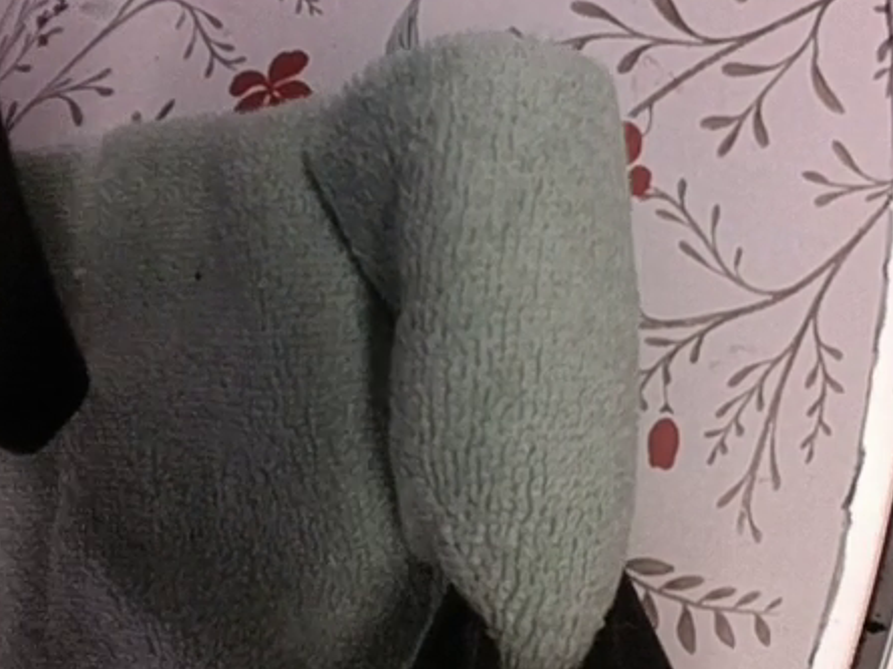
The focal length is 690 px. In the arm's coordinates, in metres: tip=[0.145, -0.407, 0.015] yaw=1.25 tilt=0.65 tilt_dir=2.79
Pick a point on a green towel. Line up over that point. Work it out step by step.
Green towel: pixel (354, 308)
Going straight down, the gripper lands at: (539, 575)
Gap right in the image: about -0.028 m
Gap up in the image: about 0.043 m
Image right, in the arm's axes = (cos(yaw), sin(yaw)) = (cos(1.25), sin(1.25)) = (0.315, 0.949)
Image up, in the arm's axes = (-sin(yaw), cos(yaw)) = (-0.949, 0.315)
Move = gap right * image right + gap up * image up = -0.028 * (0.315, 0.949) + 0.043 * (-0.949, 0.315) = (-0.050, -0.013) m
Goal = tip + move = (0.145, -0.407) + (-0.050, -0.013) = (0.095, -0.420) m
Distance to move = sqrt((-0.050)^2 + (-0.013)^2) = 0.052 m
Lined up already (within 0.02 m)? 0.052 >= 0.02, so no
